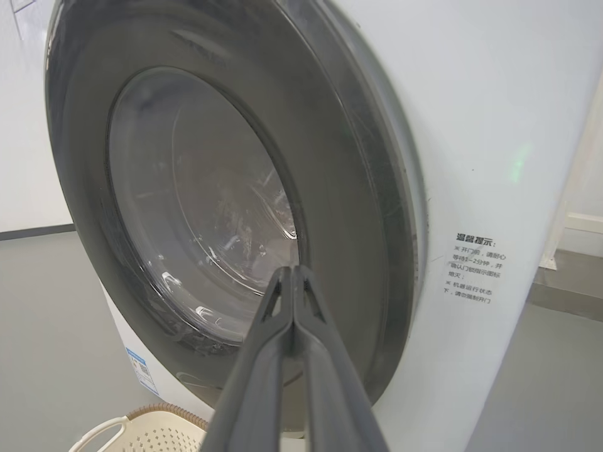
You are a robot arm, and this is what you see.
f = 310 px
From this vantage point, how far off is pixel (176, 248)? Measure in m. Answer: 0.380
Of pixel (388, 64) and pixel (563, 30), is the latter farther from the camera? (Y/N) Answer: N
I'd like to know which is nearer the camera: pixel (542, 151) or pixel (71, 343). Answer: pixel (542, 151)
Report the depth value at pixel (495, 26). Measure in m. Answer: 0.147
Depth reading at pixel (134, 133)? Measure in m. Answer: 0.318
